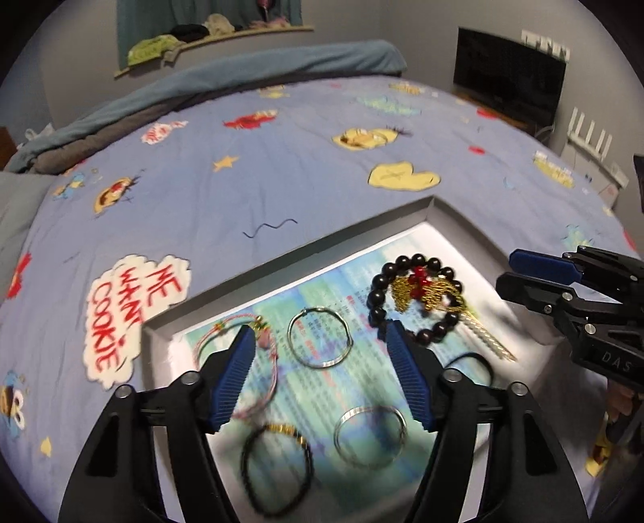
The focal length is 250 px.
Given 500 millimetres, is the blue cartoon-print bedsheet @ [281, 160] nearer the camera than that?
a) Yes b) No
a) Yes

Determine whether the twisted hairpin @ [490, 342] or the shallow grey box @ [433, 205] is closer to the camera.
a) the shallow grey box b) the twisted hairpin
b) the twisted hairpin

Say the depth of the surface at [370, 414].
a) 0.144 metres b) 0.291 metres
a) 0.144 metres

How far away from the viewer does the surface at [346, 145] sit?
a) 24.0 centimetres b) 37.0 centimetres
b) 37.0 centimetres

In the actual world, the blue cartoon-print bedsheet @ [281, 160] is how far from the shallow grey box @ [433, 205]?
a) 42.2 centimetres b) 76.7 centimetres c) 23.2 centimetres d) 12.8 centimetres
c) 23.2 centimetres

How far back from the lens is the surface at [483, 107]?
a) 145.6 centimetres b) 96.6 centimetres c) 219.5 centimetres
b) 96.6 centimetres

